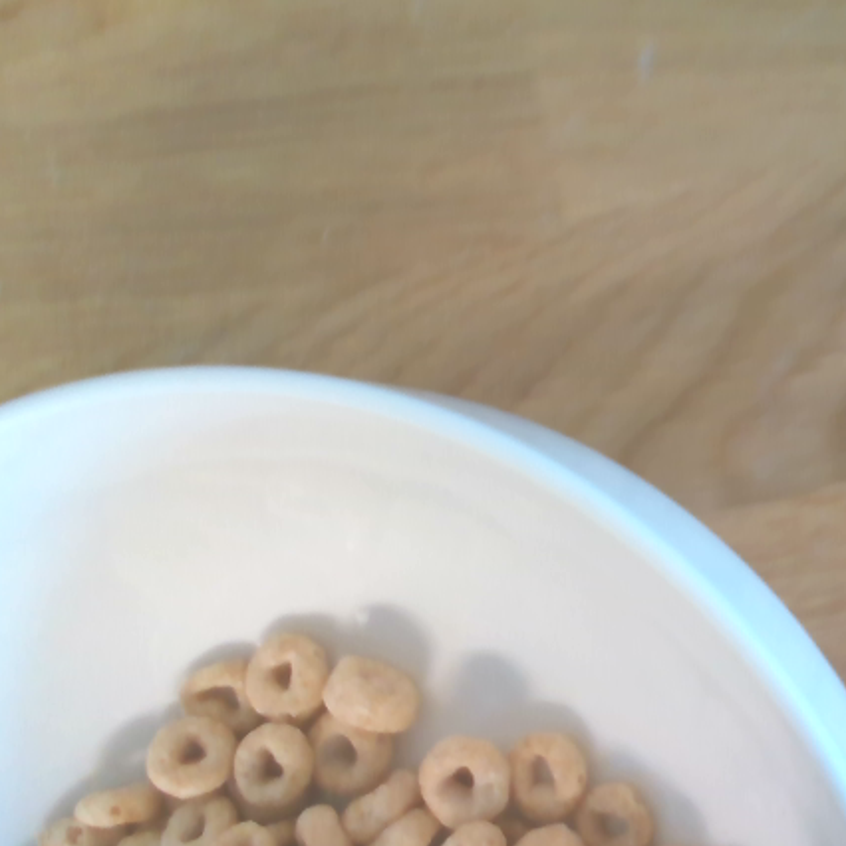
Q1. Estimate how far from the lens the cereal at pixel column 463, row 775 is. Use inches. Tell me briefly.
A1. About 7.2in from the camera.

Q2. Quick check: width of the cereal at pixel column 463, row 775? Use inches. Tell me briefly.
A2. About 0.5in across.

